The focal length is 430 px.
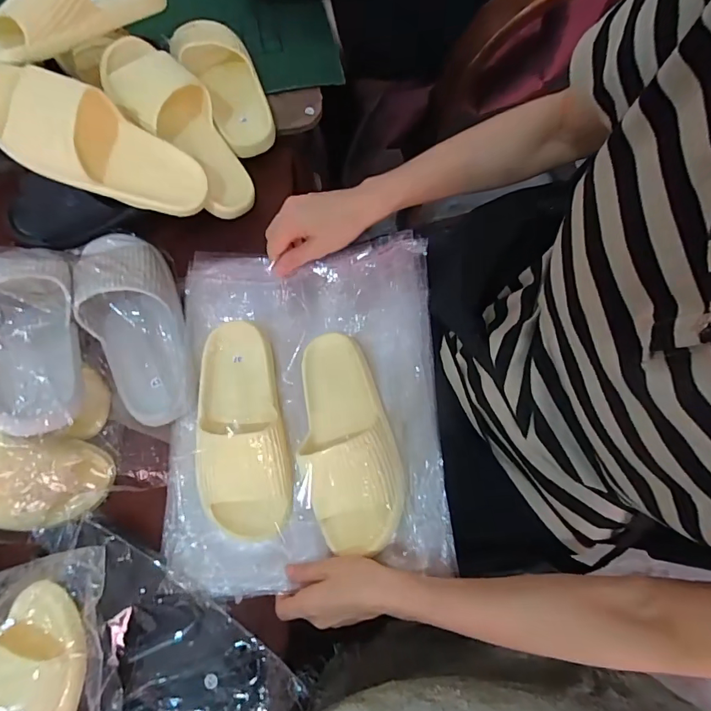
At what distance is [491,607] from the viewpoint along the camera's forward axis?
37.3cm

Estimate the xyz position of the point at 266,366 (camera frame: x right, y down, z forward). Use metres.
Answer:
(-0.111, 0.013, 0.539)

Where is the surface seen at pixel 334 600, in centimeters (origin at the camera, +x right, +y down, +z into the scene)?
(-2.1, 23.8, 42.2)

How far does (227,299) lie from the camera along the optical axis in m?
0.56

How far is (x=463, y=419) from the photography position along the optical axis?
482 millimetres

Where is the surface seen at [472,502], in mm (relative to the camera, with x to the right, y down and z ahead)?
(129, 161, 478)

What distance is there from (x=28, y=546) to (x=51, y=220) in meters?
0.42

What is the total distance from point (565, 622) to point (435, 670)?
0.18 meters

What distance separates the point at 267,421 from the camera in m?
0.51

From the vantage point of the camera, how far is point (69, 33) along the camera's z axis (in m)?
0.52

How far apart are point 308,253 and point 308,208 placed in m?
0.05

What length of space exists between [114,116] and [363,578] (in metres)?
0.56

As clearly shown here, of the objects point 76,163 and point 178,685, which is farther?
point 76,163

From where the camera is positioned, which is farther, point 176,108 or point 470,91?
point 470,91

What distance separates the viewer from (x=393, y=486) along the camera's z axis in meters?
0.46

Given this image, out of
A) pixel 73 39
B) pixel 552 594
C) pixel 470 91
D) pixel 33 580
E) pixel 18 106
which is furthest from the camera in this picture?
pixel 470 91

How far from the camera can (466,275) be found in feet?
1.56

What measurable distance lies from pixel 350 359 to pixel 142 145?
34.9 centimetres

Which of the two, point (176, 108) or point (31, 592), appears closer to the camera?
point (31, 592)

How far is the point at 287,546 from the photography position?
48.9 cm

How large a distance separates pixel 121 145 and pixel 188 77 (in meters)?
0.17

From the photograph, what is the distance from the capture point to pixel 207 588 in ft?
1.53

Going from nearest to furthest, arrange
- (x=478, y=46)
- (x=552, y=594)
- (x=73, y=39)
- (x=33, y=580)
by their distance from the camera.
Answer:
(x=552, y=594), (x=33, y=580), (x=73, y=39), (x=478, y=46)
